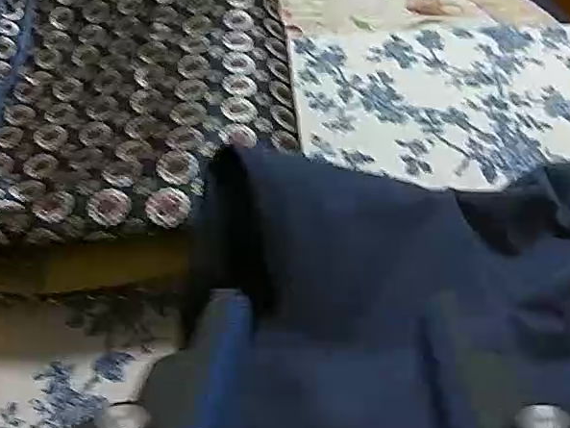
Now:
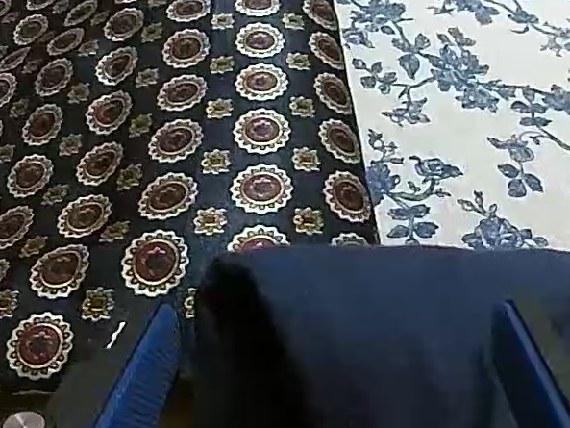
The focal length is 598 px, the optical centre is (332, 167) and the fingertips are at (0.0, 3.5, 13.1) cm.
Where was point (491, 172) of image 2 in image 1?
[395, 160]
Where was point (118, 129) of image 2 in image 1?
[153, 110]
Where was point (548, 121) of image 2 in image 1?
[442, 130]
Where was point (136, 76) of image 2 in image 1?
[162, 81]
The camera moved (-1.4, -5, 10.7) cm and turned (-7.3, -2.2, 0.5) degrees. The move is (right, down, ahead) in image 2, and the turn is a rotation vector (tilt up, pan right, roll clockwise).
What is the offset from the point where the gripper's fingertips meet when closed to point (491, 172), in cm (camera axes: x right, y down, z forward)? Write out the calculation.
Same point in image 1: (395, 160)
Lens distortion: small
With the camera's turn undone = (395, 160) rotated by (7.3, 2.2, -0.5) degrees = (419, 82)
Shift in y = 82 − 172 = -90 px
Pixels from centre = 82 − 167 = -85 px
Depth = (focal length × move down − pixels from centre × move ahead) ÷ shift = (598 × (-5) − (-85) × 10.7) ÷ (-90) = (-2990 − (-909.5)) ÷ (-90) = -2080.5 ÷ (-90) = 23.1 cm
Right of the camera ≈ 6.3 cm
Down from the camera ≈ 0.2 cm
Offset = (right, down, depth) − fingertips = (6.3, 0.2, 23.1) − (0.0, 3.5, 13.1) = (6.3, -3.3, 10.0) cm
If I closed now, would that point be between the fingertips? no
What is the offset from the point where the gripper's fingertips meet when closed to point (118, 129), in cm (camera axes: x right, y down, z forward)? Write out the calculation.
Same point in image 1: (153, 110)
Lens distortion: small
With the camera's turn undone = (153, 110) rotated by (7.3, 2.2, -0.5) degrees = (174, 34)
Shift in y = 34 − 129 = -95 px
Pixels from centre = 34 − 167 = -133 px
Depth = (focal length × move down − pixels from centre × move ahead) ÷ shift = (598 × (-5) − (-133) × 10.7) ÷ (-95) = (-2990 − (-1423.1)) ÷ (-95) = -1566.9 ÷ (-95) = 16.5 cm
Right of the camera ≈ -6.2 cm
Down from the camera ≈ -1.1 cm
Offset = (right, down, depth) − fingertips = (-6.2, -1.1, 16.5) − (0.0, 3.5, 13.1) = (-6.2, -4.6, 3.4) cm
If I closed now, would that point be between the fingertips? no
